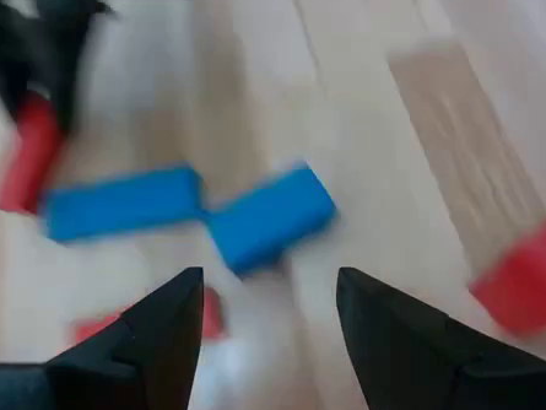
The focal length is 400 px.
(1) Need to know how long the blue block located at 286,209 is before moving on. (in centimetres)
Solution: 5.9 cm
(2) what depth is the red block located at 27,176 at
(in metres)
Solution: 0.230 m
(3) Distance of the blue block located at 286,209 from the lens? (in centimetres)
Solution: 19.4 cm
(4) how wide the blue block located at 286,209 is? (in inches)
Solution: 1.3 in
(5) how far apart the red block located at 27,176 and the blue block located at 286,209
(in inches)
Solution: 6.0 in
